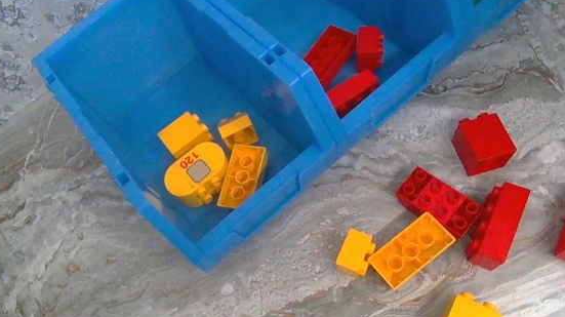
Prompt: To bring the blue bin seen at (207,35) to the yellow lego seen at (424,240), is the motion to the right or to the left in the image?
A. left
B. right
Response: B. right

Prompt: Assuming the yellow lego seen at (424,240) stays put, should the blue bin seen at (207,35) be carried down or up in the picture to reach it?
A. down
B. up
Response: A. down

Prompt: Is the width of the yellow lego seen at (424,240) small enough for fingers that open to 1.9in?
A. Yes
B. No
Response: A. Yes

